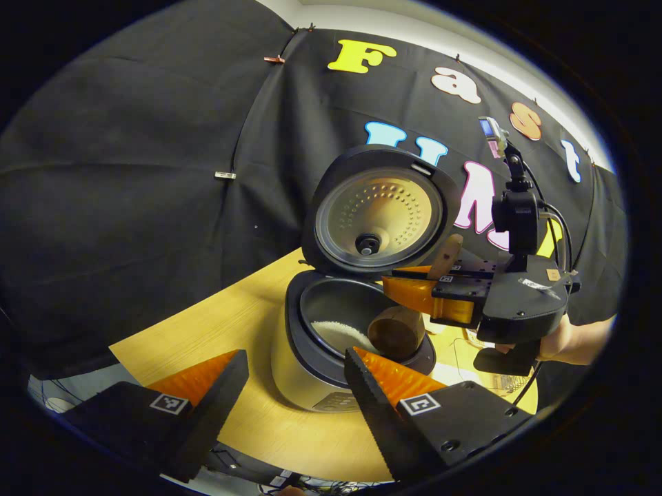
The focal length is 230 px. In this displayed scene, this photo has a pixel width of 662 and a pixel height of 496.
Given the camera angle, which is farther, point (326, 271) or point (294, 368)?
point (326, 271)

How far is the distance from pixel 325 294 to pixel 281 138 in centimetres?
80.8

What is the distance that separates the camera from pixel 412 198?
312mm

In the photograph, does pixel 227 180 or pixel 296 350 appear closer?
pixel 296 350

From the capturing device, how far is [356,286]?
39.0 cm

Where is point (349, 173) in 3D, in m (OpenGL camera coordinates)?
(0.027, 0.107, -0.266)

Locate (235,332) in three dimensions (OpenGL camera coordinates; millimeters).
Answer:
(-174, -181, -357)

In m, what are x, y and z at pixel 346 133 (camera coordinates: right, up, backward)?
(0.081, 0.525, -0.789)

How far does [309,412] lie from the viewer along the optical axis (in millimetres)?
242

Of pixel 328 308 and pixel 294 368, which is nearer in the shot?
pixel 294 368

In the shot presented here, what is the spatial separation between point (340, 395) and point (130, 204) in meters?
0.746

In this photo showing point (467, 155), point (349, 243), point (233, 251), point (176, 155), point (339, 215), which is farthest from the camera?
point (233, 251)

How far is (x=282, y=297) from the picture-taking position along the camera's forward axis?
20.52 inches

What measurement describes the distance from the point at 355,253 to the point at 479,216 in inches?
27.56

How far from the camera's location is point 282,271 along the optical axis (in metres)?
0.646

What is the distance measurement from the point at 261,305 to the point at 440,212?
1.374 ft

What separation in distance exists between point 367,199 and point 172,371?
42.1 cm

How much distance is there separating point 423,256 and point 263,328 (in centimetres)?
34.6

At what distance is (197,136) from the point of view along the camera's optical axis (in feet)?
1.910

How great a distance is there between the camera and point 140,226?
0.510 metres

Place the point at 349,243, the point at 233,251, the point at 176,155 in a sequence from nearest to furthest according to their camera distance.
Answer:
the point at 349,243, the point at 176,155, the point at 233,251

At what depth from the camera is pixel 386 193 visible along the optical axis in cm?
30.9

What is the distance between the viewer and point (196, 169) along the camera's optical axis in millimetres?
657
